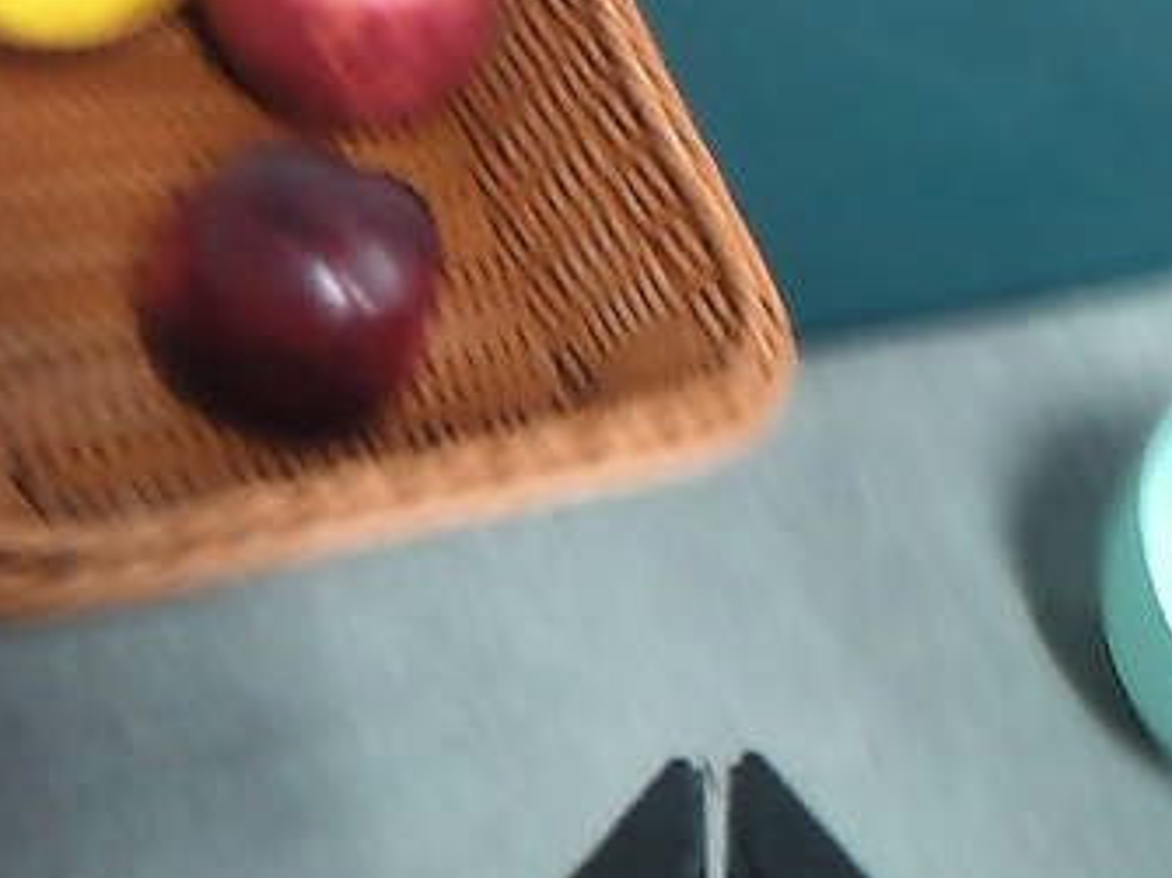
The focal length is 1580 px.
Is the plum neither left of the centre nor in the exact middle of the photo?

No

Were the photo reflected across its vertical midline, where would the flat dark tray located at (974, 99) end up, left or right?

Left

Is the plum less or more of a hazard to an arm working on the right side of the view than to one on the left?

Less

